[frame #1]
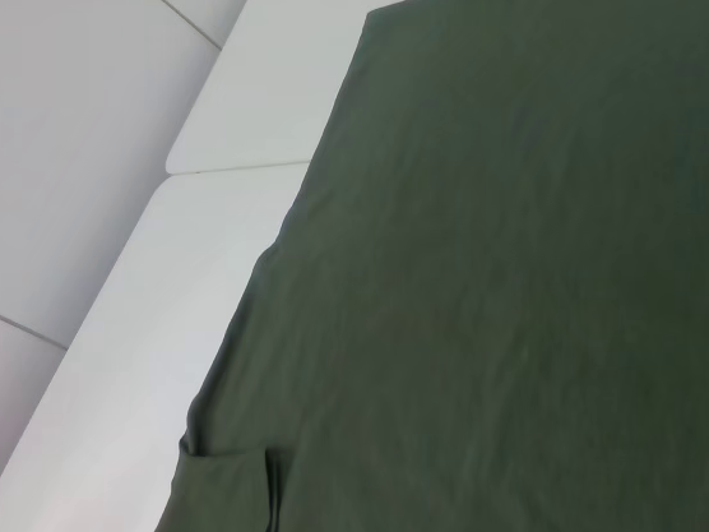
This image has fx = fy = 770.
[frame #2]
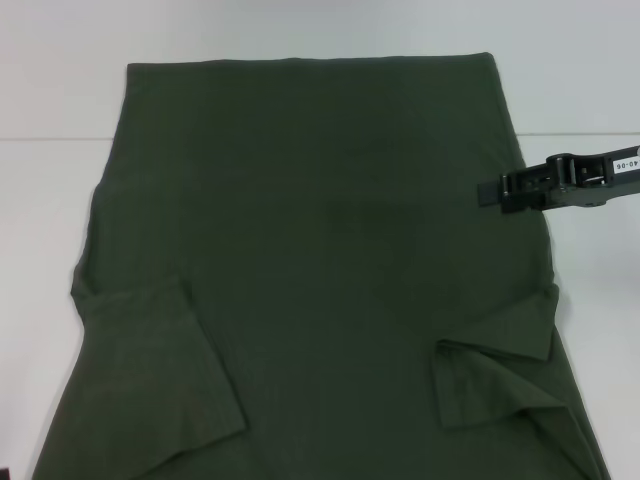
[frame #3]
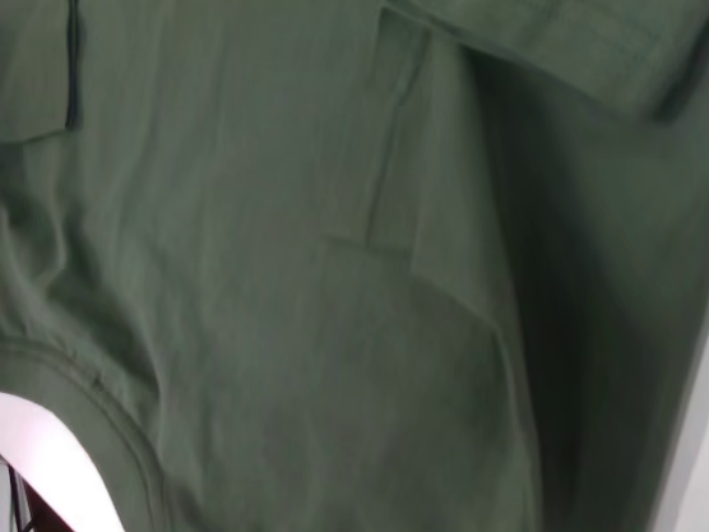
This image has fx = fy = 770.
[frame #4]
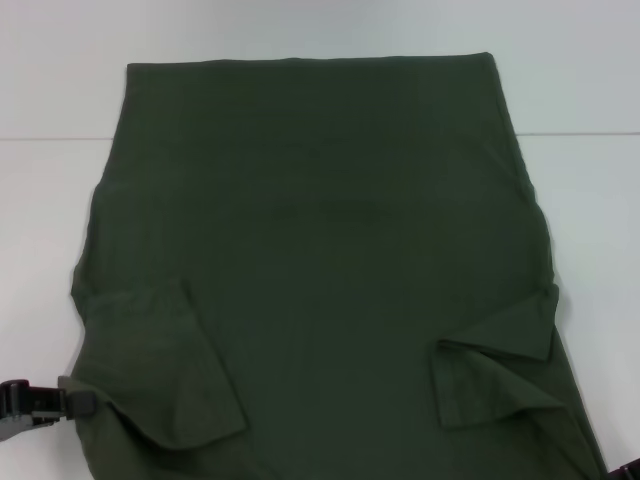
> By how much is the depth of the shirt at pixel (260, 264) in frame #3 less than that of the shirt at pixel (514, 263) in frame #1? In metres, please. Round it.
0.14
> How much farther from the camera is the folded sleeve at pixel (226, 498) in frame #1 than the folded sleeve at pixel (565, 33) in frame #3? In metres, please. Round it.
0.28
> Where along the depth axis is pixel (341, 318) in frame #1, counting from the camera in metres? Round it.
0.52
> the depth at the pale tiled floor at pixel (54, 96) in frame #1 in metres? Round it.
0.80
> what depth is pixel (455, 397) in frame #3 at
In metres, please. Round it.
0.25
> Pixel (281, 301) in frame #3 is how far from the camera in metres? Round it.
0.29
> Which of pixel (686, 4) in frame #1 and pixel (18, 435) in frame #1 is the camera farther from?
pixel (18, 435) in frame #1
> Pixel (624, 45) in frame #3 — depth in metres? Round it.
0.21
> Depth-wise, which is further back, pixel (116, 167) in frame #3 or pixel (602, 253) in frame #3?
pixel (116, 167) in frame #3
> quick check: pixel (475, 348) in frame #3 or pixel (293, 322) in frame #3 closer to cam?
pixel (475, 348) in frame #3
